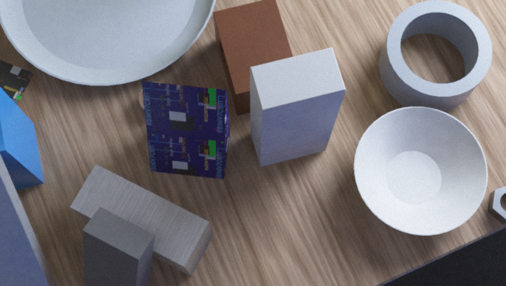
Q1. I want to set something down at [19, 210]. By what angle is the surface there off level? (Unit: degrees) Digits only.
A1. 90

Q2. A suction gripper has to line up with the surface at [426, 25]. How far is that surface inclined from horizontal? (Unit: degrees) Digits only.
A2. 90

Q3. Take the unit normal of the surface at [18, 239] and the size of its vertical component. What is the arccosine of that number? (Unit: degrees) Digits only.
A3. 49

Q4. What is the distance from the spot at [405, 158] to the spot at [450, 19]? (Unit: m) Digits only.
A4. 0.15

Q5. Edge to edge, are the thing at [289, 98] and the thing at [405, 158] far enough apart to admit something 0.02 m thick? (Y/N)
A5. Y

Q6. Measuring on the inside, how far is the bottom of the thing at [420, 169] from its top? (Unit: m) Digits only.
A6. 0.03

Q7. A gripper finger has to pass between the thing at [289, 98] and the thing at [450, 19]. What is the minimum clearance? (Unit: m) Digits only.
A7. 0.08

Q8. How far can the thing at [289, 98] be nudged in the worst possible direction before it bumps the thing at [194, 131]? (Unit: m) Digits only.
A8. 0.02

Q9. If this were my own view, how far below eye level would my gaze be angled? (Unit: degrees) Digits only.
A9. 73

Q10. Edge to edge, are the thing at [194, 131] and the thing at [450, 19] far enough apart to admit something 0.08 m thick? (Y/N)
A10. Y

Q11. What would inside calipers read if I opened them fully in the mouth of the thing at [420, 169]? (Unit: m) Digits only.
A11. 0.12

